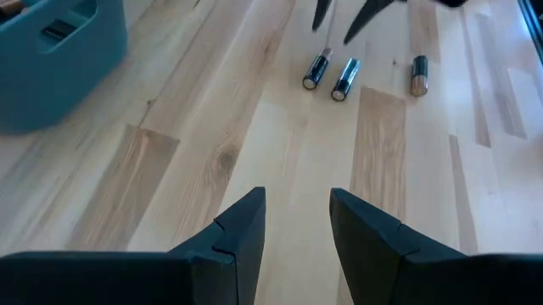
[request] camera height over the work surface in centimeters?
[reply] The camera is at 18.0 cm.
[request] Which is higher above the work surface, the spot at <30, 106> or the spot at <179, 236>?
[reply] It's the spot at <30, 106>.
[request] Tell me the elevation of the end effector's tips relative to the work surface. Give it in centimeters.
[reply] The tips are 7.9 cm up.
